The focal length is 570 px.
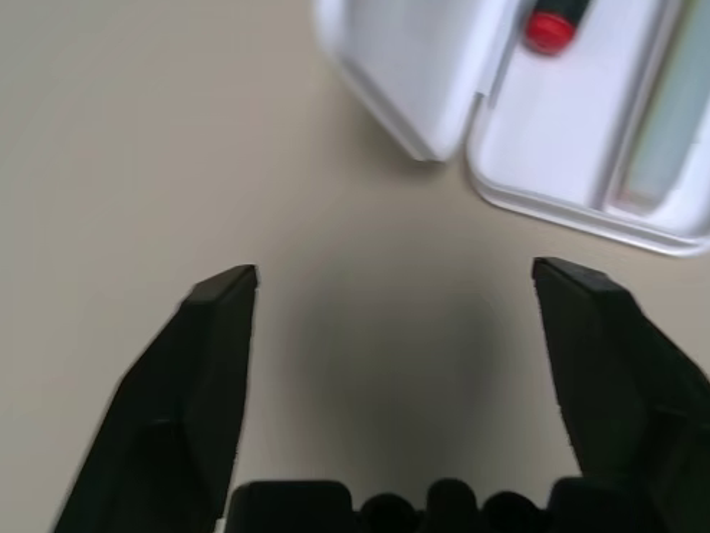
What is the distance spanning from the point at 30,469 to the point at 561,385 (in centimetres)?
20.5

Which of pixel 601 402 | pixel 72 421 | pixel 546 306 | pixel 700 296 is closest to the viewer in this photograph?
pixel 601 402

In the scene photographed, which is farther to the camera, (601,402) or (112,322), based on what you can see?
(112,322)

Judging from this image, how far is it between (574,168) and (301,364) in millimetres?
114

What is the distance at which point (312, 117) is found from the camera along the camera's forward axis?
215 mm

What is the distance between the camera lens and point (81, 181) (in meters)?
0.235

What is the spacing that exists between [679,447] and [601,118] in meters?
0.134

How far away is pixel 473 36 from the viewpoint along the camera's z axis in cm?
18.4

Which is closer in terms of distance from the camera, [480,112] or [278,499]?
[278,499]

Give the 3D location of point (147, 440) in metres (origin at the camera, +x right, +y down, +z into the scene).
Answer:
(-0.029, 0.025, 0.080)

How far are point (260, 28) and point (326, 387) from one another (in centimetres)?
14.4

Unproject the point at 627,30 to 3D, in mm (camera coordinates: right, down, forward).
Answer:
(91, -79, 188)

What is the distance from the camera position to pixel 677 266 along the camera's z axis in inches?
6.92

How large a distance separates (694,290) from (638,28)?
8.9 cm

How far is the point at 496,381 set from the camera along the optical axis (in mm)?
183

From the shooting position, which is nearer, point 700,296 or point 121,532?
point 121,532

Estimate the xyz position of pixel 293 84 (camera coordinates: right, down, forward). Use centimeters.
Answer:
(-2.4, -7.1, 21.9)

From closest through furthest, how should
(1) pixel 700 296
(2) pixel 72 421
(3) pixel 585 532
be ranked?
(3) pixel 585 532, (1) pixel 700 296, (2) pixel 72 421

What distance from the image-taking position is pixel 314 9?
22.2 centimetres

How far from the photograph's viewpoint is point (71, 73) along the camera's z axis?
0.245m

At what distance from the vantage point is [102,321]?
0.222 meters

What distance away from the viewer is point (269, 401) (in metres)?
0.201
